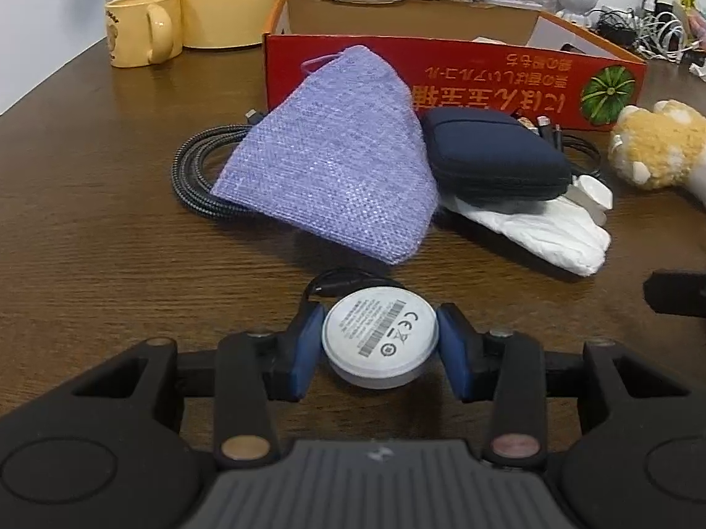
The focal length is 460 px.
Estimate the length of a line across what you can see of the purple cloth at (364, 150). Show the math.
Physical span ≈ 8.5 cm
Edge pixels: (270, 113), (432, 177)
Span in pixels = √((432 − 270)² + (177 − 113)²) = 174 px
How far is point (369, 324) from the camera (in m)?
0.14
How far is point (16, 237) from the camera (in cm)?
20.8
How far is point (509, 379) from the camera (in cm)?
8.3
